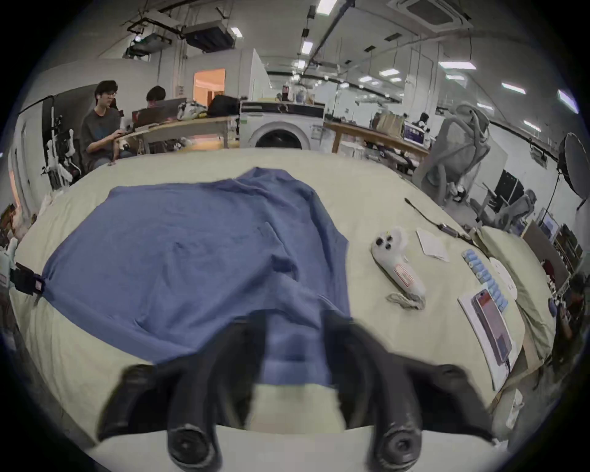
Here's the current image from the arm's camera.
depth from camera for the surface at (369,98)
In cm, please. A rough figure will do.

541

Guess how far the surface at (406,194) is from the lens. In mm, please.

554

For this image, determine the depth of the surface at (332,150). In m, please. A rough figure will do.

1.23

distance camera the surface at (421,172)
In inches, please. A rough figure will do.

33

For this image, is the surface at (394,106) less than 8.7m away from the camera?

yep

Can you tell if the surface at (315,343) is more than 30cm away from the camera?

nope

